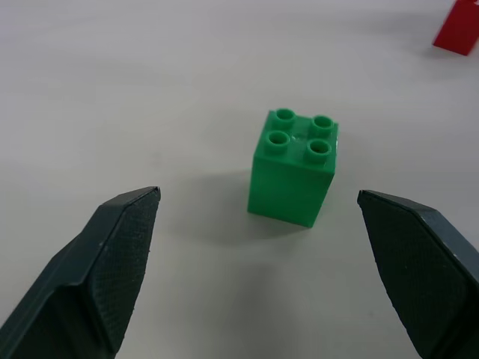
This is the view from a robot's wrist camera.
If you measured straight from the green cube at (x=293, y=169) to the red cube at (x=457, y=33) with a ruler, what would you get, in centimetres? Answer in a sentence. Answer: Between the green cube at (x=293, y=169) and the red cube at (x=457, y=33), the distance is 23.7 cm.
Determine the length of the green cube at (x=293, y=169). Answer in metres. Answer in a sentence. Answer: In the real world, the longest dimension of the green cube at (x=293, y=169) is about 0.047 m.
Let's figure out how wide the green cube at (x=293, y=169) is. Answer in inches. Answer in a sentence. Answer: A gripper closing on the green cube at (x=293, y=169) needs an opening of about 1.2 in.
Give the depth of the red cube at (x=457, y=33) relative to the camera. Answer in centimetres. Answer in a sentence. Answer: Seen from the camera, the red cube at (x=457, y=33) lies at a depth of 24.1 cm.
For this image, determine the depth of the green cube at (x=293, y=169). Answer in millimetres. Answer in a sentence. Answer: From the lens, the green cube at (x=293, y=169) is about 112 mm away.
